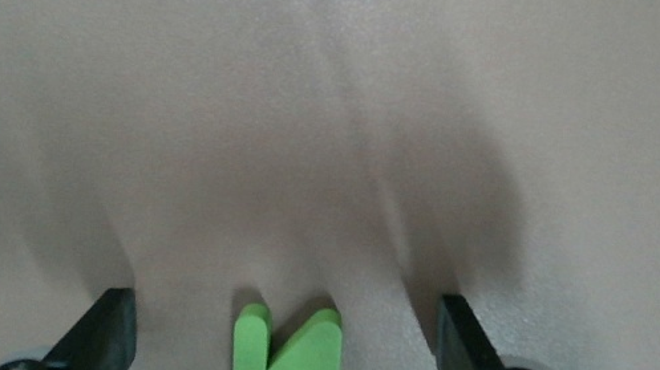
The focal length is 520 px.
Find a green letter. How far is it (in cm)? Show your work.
Location: (284, 361)
Edge pixels: (233, 360), (340, 369)
Apparent size = √((340 - 233)² + (369 - 360)²) = 107 px
Actual size ≈ 3.0 cm
Depth = focal length · actual size / apparent size = 520 · 3.0 / 107 = 14.6 cm
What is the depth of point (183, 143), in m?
0.14
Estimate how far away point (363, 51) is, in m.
0.14
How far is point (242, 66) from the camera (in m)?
0.14
